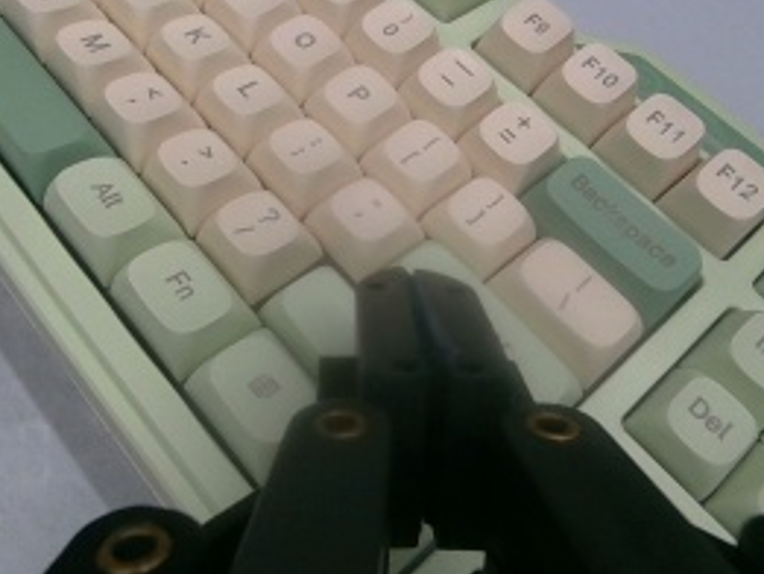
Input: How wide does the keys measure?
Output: 1.6 centimeters.
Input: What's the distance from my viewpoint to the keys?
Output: 13.0 centimeters.
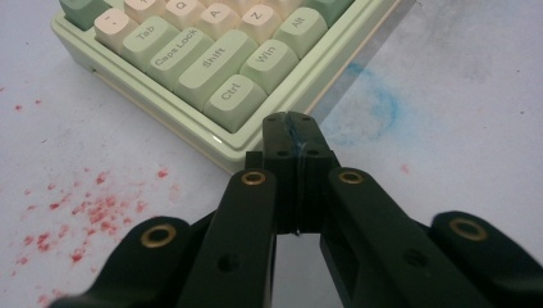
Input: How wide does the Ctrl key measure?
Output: 2.3 centimeters.
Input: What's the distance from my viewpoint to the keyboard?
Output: 11.8 centimeters.
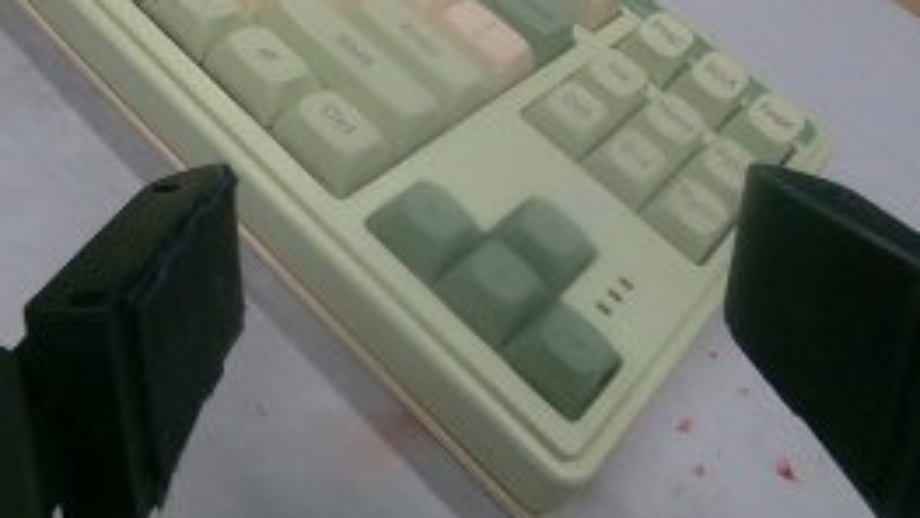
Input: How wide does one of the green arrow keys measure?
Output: 1.7 centimeters.
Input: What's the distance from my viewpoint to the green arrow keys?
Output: 15.2 centimeters.
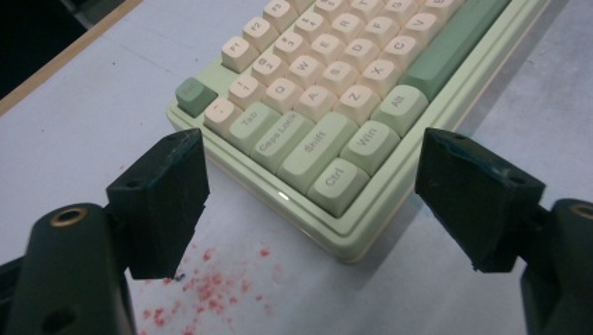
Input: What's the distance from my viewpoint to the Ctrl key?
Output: 12.4 centimeters.
